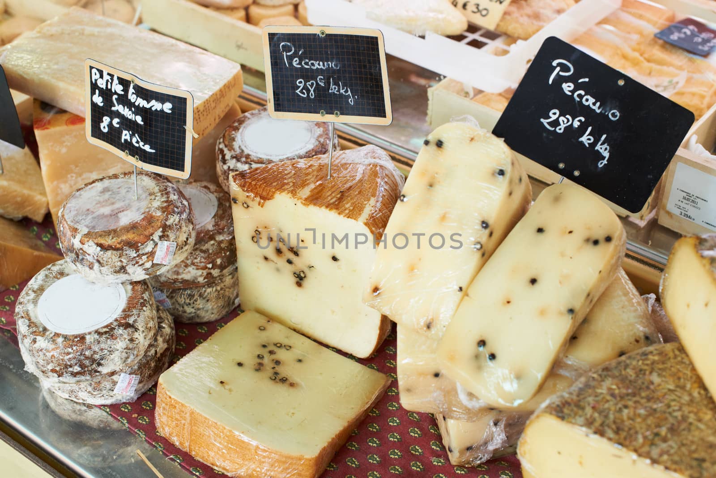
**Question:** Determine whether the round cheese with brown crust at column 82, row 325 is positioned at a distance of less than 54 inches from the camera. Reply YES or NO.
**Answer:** YES

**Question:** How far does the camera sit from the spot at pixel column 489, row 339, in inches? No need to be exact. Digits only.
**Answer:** 26

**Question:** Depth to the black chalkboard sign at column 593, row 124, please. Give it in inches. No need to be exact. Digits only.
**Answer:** 28

